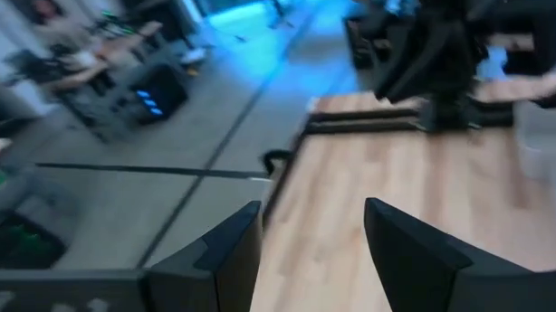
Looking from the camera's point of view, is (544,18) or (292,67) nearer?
(544,18)

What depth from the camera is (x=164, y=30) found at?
164.33 inches

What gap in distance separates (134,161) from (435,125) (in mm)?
2955

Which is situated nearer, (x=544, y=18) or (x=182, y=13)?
(x=544, y=18)

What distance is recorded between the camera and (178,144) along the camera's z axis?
2.923 m

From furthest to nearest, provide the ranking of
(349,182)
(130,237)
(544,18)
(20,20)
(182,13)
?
(182,13) > (20,20) > (130,237) > (349,182) > (544,18)

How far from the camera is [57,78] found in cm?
299.9

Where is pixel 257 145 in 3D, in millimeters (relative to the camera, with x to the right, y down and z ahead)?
(-165, -88, 2411)

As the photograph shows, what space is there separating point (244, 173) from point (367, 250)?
1714mm

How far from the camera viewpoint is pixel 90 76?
2.871m

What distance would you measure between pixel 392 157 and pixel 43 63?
3579 millimetres

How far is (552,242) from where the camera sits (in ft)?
1.426

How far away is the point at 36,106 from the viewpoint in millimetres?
4559

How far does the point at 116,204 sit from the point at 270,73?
2050 millimetres

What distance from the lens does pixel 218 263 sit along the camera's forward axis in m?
0.062

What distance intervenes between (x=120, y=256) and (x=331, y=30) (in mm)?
3289

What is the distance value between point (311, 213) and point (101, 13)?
4190mm

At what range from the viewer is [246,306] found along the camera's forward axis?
0.084m

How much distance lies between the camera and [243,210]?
0.312ft

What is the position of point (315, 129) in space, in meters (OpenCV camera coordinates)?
(0.109, -0.076, 0.848)

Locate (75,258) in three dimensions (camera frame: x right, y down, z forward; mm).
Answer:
(-1521, 769, 2205)

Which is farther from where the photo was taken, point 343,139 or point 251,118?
point 251,118

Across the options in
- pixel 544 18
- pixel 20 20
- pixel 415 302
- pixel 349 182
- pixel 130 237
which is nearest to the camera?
pixel 415 302
